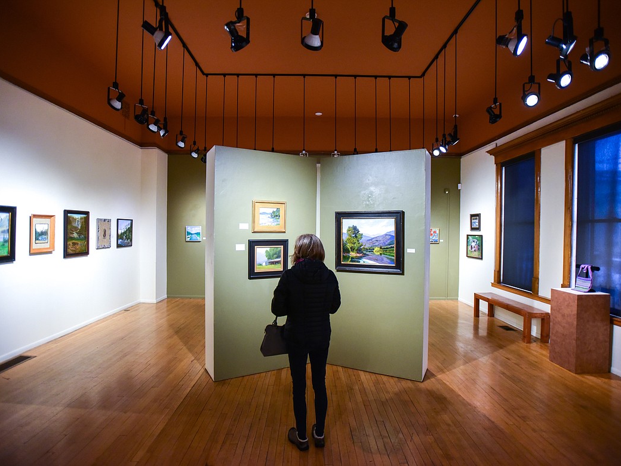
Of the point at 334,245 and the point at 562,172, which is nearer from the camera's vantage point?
the point at 334,245

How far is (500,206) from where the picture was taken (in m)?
6.36

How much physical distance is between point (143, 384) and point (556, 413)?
4364 mm

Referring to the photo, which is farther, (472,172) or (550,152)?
(472,172)

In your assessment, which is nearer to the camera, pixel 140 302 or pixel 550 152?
pixel 550 152

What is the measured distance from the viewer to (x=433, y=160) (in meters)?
8.11

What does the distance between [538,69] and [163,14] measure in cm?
575

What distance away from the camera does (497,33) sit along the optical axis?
441 cm

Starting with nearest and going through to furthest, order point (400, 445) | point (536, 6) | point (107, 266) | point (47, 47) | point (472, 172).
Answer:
point (400, 445) < point (536, 6) < point (47, 47) < point (107, 266) < point (472, 172)

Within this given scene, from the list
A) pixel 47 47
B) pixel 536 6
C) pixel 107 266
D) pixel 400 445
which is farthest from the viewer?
pixel 107 266

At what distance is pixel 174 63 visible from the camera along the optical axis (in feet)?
17.5

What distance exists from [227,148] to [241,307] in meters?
1.93

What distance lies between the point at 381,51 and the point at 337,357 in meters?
4.74

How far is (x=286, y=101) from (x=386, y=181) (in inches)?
167

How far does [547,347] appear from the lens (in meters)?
4.83

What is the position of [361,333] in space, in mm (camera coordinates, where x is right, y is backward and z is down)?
(650, -3891, 1274)

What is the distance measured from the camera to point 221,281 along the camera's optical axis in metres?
3.61

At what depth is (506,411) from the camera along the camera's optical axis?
3035 mm

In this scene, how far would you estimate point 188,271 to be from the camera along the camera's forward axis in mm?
7925

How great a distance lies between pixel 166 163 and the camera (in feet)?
25.8

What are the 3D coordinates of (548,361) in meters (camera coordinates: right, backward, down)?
(3.33, -4.29, 1.79)

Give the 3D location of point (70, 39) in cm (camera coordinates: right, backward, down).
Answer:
(-366, -463, -295)

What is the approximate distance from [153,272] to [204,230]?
62.1 inches
